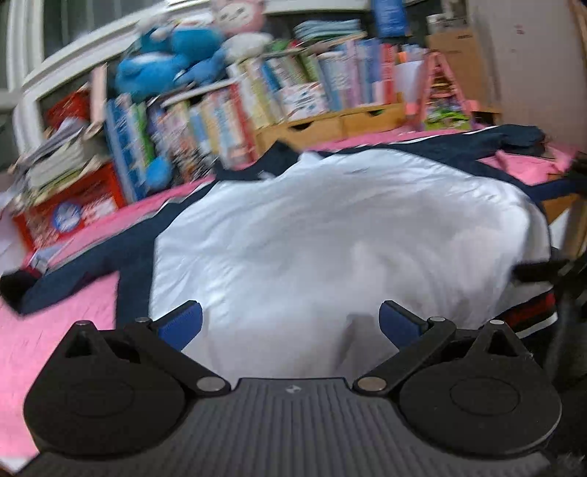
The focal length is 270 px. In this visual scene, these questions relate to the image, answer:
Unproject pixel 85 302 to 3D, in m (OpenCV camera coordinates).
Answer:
(-0.232, 0.072, 0.237)

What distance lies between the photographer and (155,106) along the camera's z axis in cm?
55.4

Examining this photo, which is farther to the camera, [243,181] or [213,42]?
[213,42]

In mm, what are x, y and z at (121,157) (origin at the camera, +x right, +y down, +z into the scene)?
(-407, -193, 540)

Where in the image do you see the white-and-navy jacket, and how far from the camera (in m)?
(330, 228), 0.247 m

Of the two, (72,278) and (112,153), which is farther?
(112,153)

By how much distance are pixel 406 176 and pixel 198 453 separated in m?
0.357

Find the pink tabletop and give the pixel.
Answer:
(48, 330)

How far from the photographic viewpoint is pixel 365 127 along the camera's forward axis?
0.703 meters

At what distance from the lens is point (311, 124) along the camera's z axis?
26.17 inches

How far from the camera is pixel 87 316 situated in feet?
0.697

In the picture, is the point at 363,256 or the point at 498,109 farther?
the point at 498,109

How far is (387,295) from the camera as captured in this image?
0.522 ft

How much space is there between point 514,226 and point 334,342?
193mm

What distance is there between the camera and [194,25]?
0.500 m

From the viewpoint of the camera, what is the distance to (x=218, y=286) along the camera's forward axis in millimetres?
207

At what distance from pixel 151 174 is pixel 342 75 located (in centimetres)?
56.5

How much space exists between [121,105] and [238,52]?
333mm

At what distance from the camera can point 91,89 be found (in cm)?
45.5
